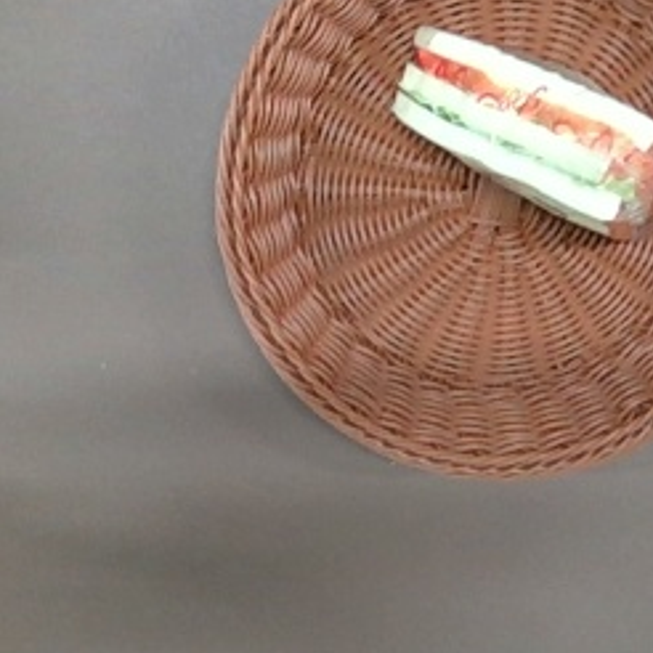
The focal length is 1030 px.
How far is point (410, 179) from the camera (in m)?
0.556
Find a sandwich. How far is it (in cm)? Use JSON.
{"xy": [537, 123], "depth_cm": 46.4}
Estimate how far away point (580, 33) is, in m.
0.530
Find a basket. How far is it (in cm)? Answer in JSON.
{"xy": [388, 293], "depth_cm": 57.3}
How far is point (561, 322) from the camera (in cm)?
57.1
